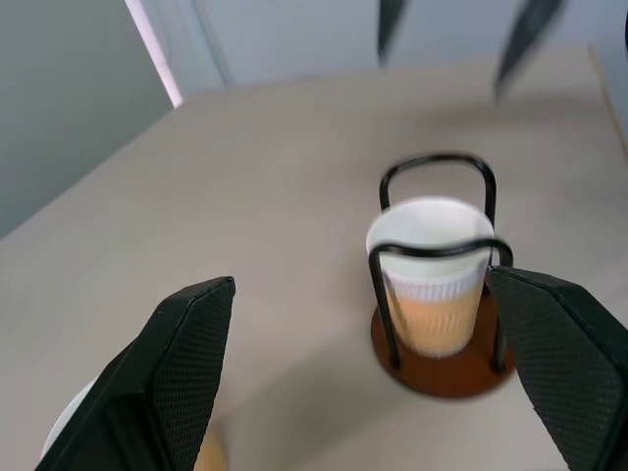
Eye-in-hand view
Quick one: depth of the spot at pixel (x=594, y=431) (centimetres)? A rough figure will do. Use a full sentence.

The estimated depth of the spot at pixel (x=594, y=431) from the camera is 6 centimetres.

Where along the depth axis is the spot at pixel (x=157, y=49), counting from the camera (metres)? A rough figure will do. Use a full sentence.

The spot at pixel (x=157, y=49) is at a depth of 0.90 metres.

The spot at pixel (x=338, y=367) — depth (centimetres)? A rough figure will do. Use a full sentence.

The range from the camera to the spot at pixel (x=338, y=367) is 27 centimetres.

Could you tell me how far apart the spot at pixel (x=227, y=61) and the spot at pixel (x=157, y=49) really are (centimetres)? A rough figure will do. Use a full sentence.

The Euclidean distance from the spot at pixel (x=227, y=61) to the spot at pixel (x=157, y=49) measures 16 centimetres.

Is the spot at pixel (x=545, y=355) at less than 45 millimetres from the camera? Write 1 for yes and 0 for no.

0

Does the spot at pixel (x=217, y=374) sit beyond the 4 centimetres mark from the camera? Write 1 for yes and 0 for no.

1

